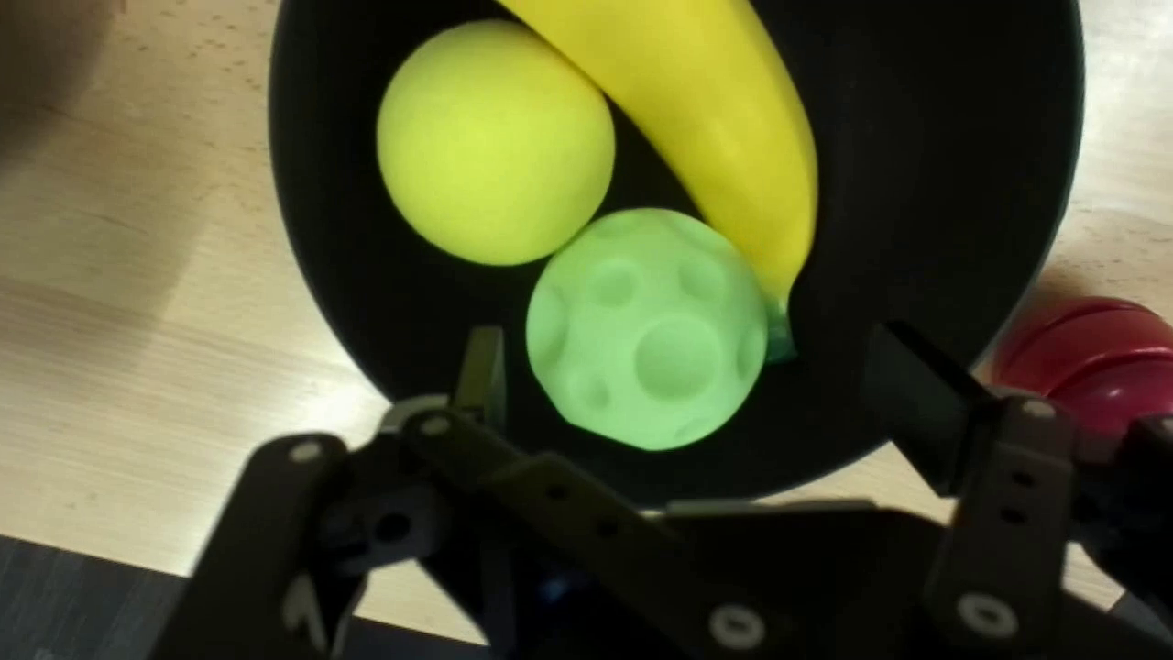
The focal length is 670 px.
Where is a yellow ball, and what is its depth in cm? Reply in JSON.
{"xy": [494, 141], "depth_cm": 14.4}
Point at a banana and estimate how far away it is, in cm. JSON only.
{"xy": [724, 118], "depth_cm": 15.5}
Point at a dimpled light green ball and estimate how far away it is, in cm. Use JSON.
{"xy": [645, 321], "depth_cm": 15.3}
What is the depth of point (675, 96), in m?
0.152
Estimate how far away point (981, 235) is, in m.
0.161
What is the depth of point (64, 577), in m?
1.476
